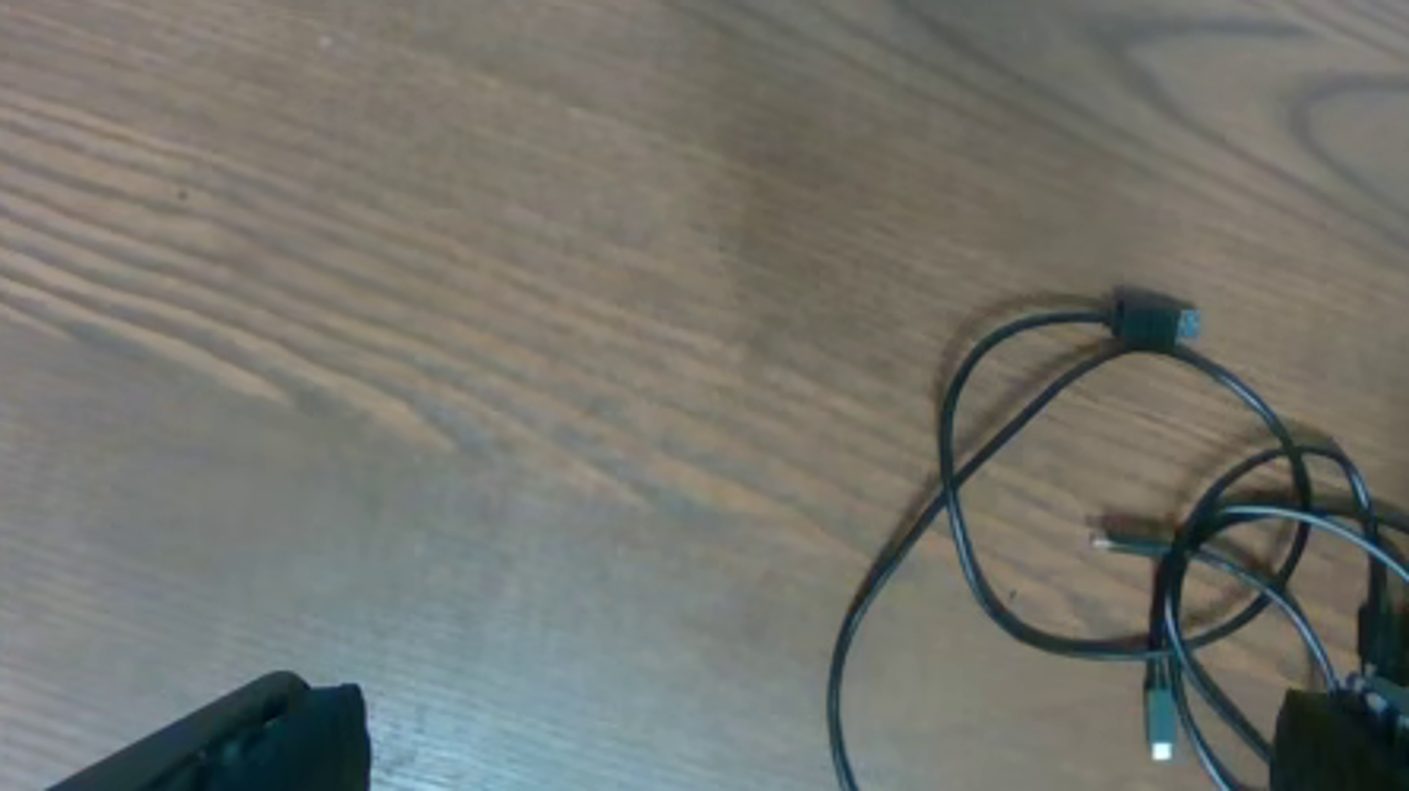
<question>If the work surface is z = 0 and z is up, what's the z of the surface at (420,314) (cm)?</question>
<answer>0.0 cm</answer>
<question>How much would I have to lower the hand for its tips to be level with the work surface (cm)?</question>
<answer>29.6 cm</answer>
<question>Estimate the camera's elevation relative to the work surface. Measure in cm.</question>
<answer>39.5 cm</answer>
